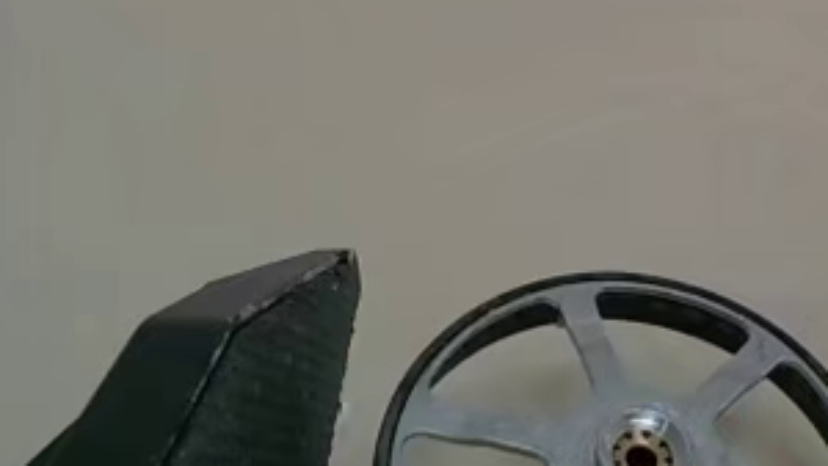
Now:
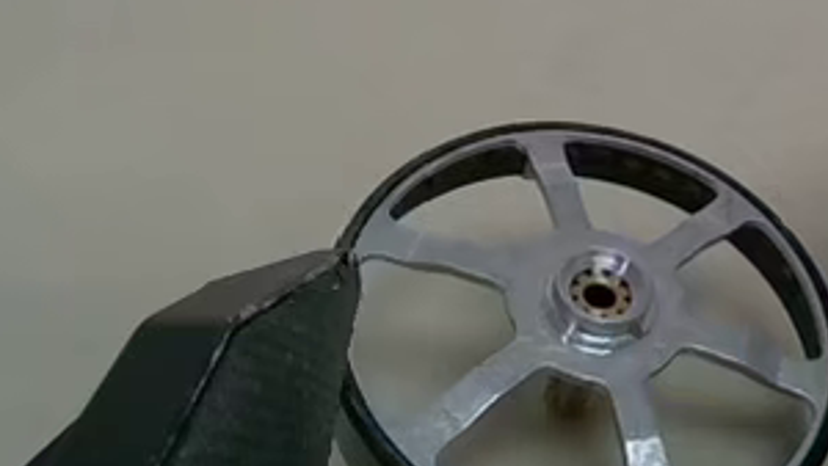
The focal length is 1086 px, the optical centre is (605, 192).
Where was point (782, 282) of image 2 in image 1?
[822, 421]
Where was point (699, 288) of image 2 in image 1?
[739, 437]
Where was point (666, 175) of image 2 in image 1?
[698, 316]
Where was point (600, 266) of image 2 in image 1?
[639, 427]
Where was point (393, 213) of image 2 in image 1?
[430, 384]
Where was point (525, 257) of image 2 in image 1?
[565, 423]
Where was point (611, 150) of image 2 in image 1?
[642, 296]
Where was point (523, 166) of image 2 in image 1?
[555, 319]
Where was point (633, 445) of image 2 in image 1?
out of view
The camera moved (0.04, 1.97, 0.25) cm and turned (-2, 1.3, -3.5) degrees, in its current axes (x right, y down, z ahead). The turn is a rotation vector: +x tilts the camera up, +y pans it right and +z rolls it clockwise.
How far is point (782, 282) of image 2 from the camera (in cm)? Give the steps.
Match in image 1: (822, 421)
Lens distortion: small
Without the rotation = (822, 421) rotated by (2, -1.3, 3.5) degrees = (782, 393)
Disparity in y = 393 − 282 = 111 px
Pixels from centre = 393 − 192 = 201 px
Depth = (focal length × move down − pixels from centre × move ahead) / disparity = (1086 × 1.97 − 201 × 0.25) / 111 = (2139.42 − 50.25) / 111 = 2089.17 / 111 = 18.8 cm
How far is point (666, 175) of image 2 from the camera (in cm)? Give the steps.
Match in image 1: (698, 316)
Lens distortion: small
Without the rotation = (698, 316) rotated by (2, -1.3, 3.5) degrees = (666, 282)
Disparity in y = 282 − 175 = 107 px
Pixels from centre = 282 − 192 = 90 px
Depth = (focal length × move down − pixels from centre × move ahead) / disparity = (1086 × 1.97 − 90 × 0.25) / 107 = (2139.42 − 22.5) / 107 = 2116.92 / 107 = 19.8 cm
